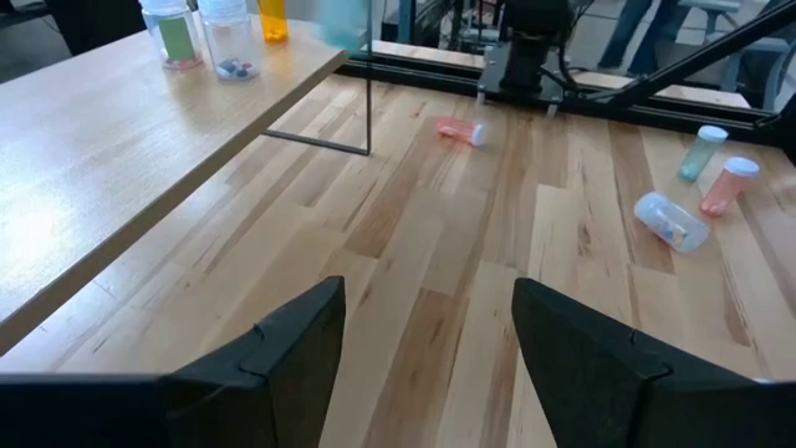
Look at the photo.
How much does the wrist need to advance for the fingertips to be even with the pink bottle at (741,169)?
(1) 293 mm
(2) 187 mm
1
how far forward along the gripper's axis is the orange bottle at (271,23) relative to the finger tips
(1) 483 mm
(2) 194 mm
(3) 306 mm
3
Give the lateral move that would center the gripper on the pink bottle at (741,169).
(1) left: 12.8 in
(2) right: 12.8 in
2
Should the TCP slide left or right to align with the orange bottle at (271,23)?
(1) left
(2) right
1
